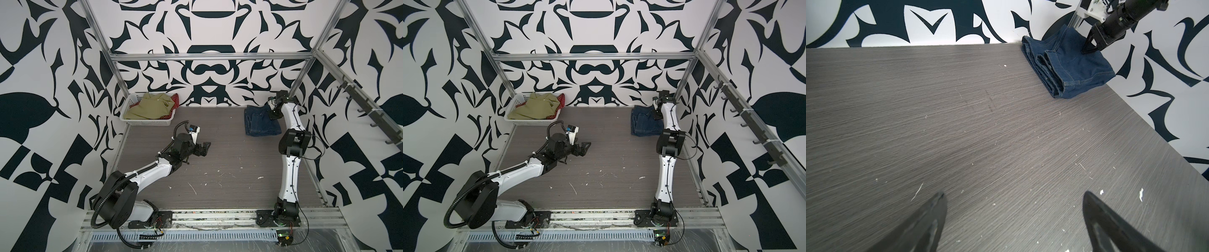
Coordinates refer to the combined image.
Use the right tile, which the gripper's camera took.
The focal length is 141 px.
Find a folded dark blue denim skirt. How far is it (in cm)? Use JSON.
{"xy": [1067, 67], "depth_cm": 46.3}
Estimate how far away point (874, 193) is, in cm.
18.8
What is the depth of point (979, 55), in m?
0.43
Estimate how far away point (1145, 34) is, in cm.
49.2
